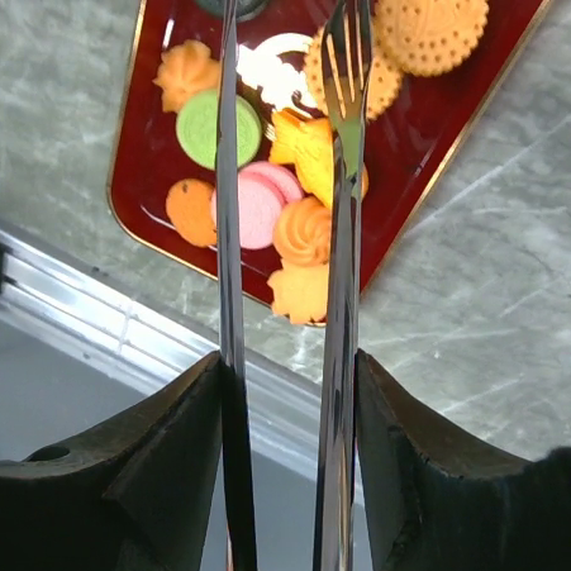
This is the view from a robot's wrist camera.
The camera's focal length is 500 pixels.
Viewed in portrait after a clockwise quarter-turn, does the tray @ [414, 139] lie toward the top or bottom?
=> bottom
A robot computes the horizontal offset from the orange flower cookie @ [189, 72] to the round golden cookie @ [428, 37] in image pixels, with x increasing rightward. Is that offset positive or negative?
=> positive
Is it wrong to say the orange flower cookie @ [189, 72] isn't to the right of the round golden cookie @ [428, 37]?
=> no
